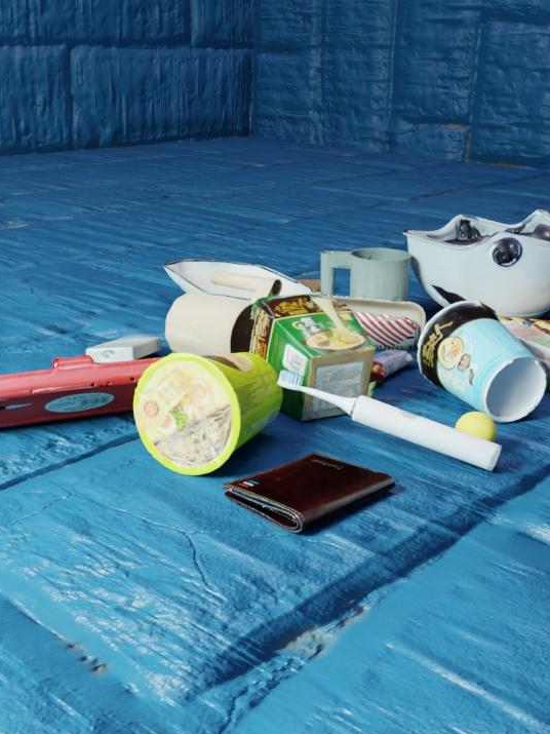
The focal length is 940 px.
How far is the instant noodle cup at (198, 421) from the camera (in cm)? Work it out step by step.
Edge pixels: (133, 410), (280, 410)
Real span ≈ 14.0 cm
Span in pixels = 280 − 133 = 147 px
Distance = focal length × real span ÷ span in pixels = 940 × 14.0 ÷ 147 = 89.5 cm
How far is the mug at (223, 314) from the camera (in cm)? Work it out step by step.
Edge pixels: (169, 347), (280, 281)
Real span ≈ 15.7 cm
Span in pixels = √((280 − 169)² + (347 − 281)²) = 129 px
Distance = focal length × real span ÷ span in pixels = 940 × 15.7 ÷ 129 = 114.4 cm
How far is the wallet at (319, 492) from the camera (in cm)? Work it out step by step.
Edge pixels: (223, 486), (394, 481)
Real span ≈ 14.9 cm
Span in pixels = √((394 − 223)² + (486 − 481)²) = 171 px
Distance = focal length × real span ÷ span in pixels = 940 × 14.9 ÷ 171 = 81.9 cm
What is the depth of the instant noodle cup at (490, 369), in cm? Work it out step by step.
Edge pixels: (431, 316), (529, 414)
Real span ≈ 15.0 cm
Span in pixels = √((529 − 431)² + (414 − 316)²) = 139 px
Distance = focal length × real span ÷ span in pixels = 940 × 15.0 ÷ 139 = 101.4 cm
